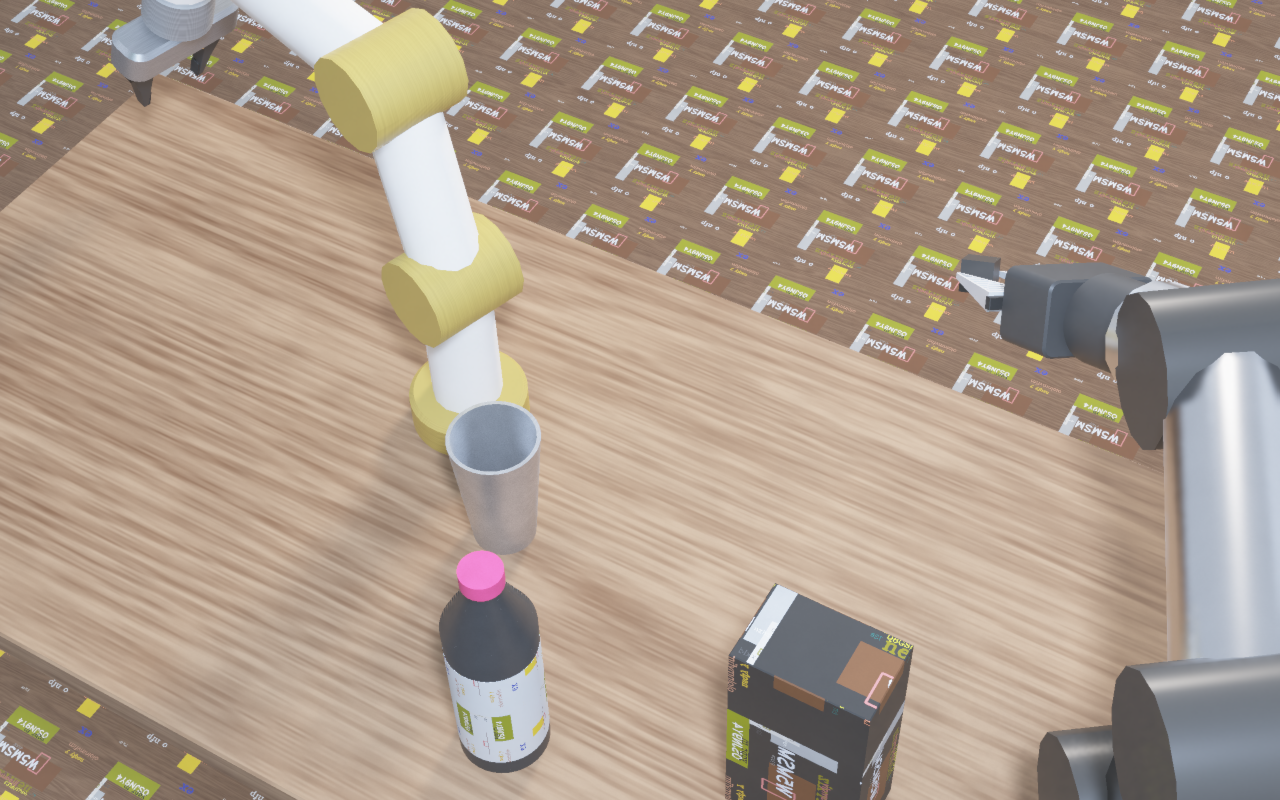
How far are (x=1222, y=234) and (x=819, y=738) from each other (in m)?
2.03

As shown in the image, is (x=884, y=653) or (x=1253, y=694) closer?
(x=1253, y=694)

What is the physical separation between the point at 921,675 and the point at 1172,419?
0.33 m

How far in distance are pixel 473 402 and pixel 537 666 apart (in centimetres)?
29.3

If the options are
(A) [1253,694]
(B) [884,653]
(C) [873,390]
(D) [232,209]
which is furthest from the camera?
(D) [232,209]

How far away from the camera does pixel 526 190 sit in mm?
3065

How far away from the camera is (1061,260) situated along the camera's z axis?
2.93m

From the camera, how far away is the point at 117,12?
3397mm

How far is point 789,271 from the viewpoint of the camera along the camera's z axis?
2930 millimetres

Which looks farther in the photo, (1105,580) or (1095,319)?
(1105,580)

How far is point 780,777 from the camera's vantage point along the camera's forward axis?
1.22m

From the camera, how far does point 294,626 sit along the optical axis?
4.558 ft

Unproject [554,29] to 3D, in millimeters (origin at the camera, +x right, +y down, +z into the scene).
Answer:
(-153, -662, 3336)

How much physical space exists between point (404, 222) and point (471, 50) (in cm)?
202.7

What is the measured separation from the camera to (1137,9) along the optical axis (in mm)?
3334

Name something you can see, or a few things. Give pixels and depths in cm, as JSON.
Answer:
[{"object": "box", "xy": [813, 704], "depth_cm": 113.7}, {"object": "bottle", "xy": [495, 667], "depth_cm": 120.2}]

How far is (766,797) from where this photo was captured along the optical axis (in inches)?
49.38

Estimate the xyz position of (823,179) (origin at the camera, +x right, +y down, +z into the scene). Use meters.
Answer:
(0.301, -0.362, 3.066)
